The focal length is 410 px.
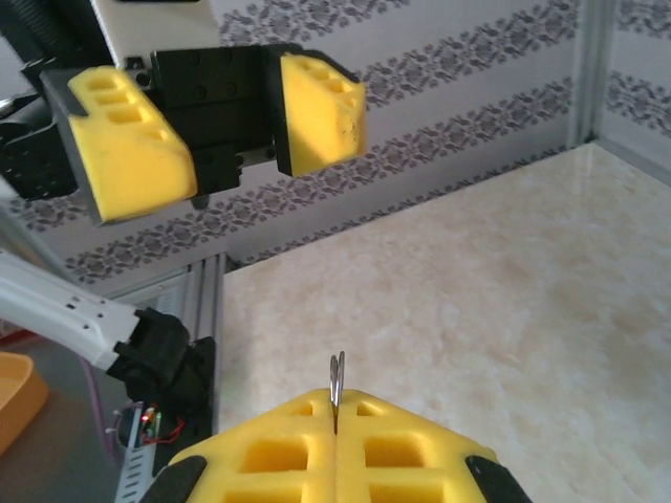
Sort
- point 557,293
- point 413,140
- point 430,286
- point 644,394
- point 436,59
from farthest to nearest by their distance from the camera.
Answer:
1. point 413,140
2. point 436,59
3. point 430,286
4. point 557,293
5. point 644,394

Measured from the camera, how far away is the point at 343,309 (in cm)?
60.5

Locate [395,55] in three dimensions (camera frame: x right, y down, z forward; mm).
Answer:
(95, -317, 647)

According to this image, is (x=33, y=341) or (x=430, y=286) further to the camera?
(x=33, y=341)

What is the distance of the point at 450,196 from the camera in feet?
2.410

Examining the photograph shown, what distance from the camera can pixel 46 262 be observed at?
720 millimetres

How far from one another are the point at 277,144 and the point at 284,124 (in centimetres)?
1.8

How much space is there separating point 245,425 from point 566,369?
46.7 centimetres

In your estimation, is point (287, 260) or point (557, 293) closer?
point (557, 293)

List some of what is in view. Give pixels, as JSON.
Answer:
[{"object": "thin wire ring", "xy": [336, 371]}]

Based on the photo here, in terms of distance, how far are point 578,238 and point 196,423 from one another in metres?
0.573

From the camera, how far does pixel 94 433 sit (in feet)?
1.849

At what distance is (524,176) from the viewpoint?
0.714m

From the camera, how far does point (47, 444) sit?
0.569 metres

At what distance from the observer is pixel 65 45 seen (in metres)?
0.213

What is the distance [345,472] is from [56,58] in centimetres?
25.4

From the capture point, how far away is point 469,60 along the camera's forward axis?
2.214 feet

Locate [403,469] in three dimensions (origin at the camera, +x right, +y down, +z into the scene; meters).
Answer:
(0.010, 0.032, 0.061)
